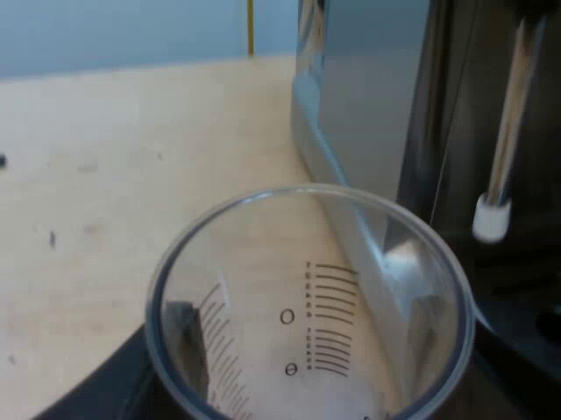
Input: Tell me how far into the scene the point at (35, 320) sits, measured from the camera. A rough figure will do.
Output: About 28 centimeters
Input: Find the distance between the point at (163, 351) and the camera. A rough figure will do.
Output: About 9 centimeters
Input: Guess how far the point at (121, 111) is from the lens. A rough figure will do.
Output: About 43 centimeters
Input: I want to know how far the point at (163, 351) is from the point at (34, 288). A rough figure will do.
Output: About 24 centimeters
